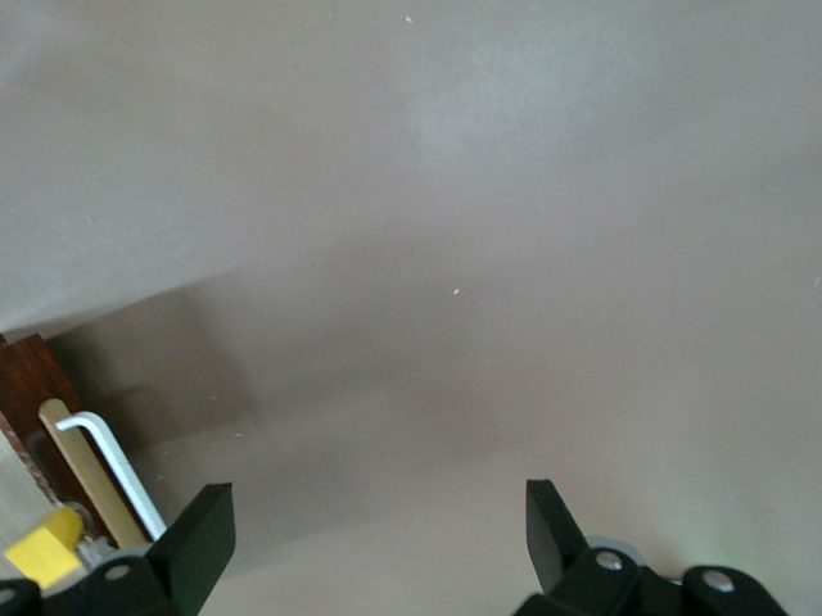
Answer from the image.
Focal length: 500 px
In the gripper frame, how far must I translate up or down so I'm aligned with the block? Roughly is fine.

Shift 18 cm down to line up.

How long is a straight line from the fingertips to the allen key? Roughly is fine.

It measures 44 cm.

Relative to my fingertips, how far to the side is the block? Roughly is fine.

I'd say 32 cm to the left.

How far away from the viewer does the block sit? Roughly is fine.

44 cm from the camera.

